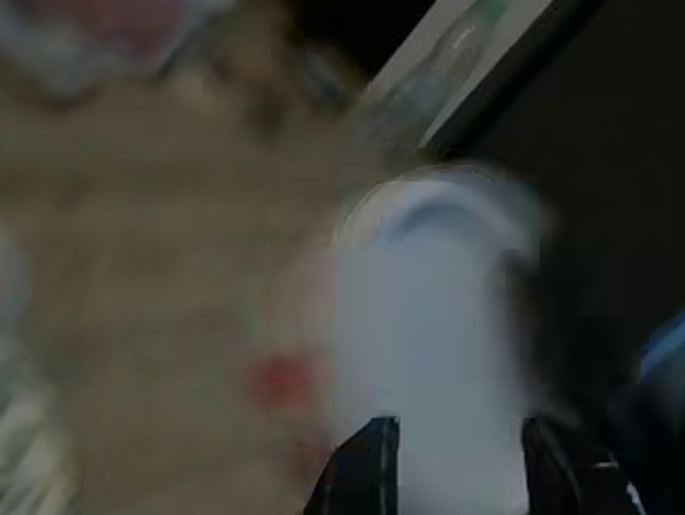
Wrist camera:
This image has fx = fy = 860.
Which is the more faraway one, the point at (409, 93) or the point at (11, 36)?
The point at (409, 93), it's more distant.
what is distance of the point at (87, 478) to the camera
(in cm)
About 31.6 centimeters from the camera.
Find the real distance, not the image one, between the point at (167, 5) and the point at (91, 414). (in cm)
Looks like 33.7 centimeters.
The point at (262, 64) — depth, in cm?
Somewhere near 83.4 centimeters.
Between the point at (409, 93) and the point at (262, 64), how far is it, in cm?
I get 18.3 centimeters.
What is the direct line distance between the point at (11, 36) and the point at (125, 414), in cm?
roughly 26.5 centimeters
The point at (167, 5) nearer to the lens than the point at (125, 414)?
no
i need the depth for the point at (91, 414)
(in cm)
Looks like 34.3 centimeters.
